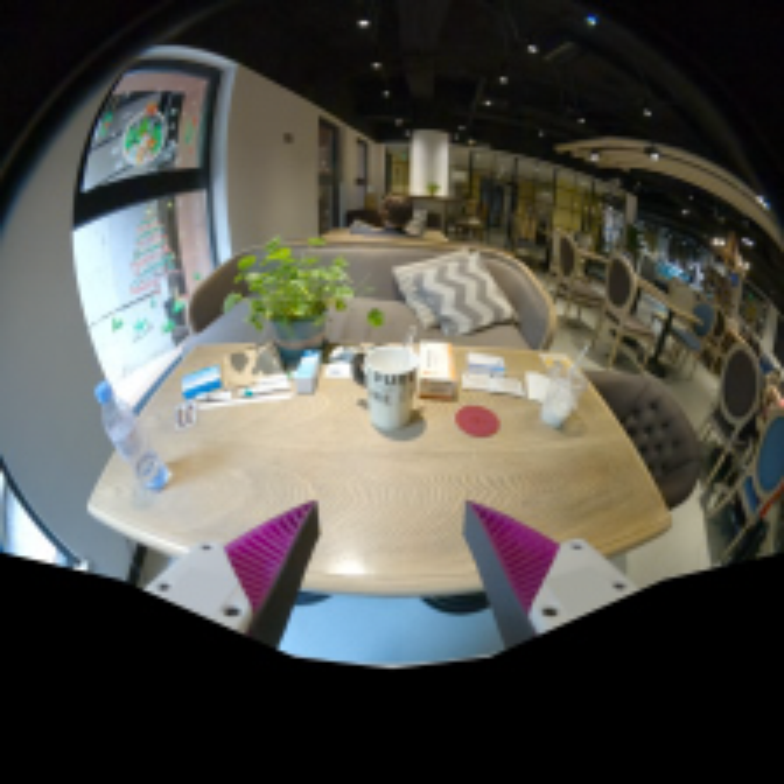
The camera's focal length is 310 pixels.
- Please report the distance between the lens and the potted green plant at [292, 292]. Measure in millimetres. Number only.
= 622
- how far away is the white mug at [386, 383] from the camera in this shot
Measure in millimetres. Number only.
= 495
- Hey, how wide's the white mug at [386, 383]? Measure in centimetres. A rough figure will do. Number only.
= 8
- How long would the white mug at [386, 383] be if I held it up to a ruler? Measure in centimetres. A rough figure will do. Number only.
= 15
